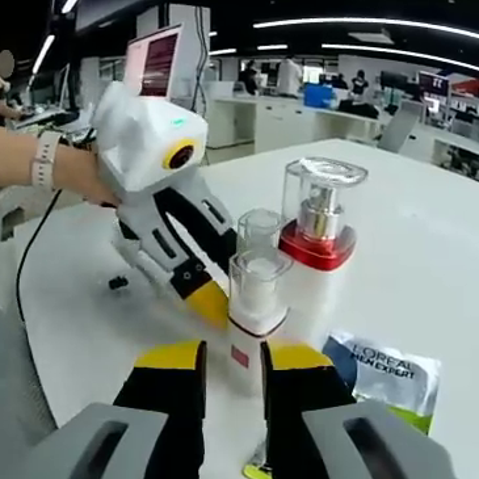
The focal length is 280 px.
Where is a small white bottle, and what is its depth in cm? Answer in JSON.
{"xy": [257, 309], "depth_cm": 14.0}
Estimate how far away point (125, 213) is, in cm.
20.0
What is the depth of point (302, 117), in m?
2.490
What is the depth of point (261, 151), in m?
3.020
